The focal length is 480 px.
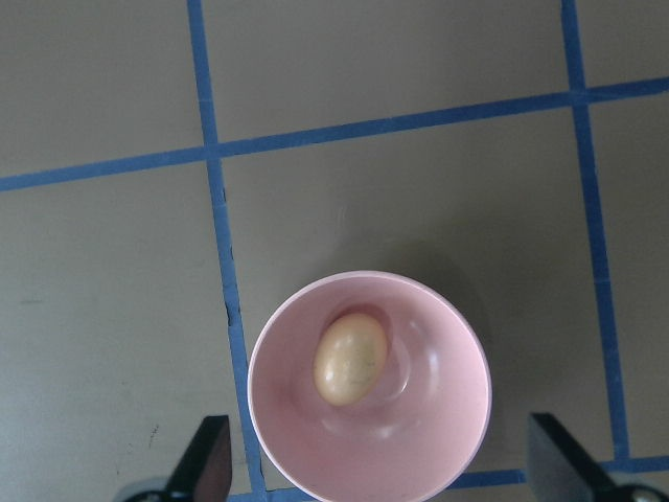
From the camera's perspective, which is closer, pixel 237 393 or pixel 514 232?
pixel 514 232

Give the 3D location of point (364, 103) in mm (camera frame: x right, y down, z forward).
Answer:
(17, -97, 319)

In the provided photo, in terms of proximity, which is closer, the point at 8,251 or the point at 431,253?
the point at 431,253

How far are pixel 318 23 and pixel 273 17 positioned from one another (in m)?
0.03

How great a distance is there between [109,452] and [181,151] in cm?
21.9

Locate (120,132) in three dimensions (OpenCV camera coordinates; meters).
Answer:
(-0.151, -0.082, 0.334)

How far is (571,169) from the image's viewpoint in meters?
0.31

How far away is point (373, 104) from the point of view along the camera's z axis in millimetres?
318

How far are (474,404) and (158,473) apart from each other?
0.22 m

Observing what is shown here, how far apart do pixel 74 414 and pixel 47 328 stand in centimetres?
6.4

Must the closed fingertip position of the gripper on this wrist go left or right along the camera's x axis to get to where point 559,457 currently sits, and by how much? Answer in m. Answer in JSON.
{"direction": "right", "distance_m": 0.044}

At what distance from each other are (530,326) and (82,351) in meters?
0.31

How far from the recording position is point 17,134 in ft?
1.12

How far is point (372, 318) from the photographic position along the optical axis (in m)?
0.30

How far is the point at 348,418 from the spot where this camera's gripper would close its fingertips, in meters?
0.17

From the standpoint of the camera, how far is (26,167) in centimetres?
34.2

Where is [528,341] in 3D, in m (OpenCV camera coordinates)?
(0.123, 0.059, 0.314)

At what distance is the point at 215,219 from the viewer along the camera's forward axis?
0.33 metres

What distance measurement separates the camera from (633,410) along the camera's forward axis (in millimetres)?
309

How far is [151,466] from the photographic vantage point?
339 mm

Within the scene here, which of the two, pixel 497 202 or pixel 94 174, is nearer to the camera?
pixel 497 202

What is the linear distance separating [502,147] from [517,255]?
7.0 centimetres

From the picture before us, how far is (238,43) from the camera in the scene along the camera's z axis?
1.065 feet

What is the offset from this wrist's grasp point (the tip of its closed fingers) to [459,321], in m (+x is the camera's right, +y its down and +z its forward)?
(0.054, -0.019, 0.106)

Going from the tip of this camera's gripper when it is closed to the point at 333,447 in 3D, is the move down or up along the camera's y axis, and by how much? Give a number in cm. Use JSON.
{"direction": "down", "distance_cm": 6.5}
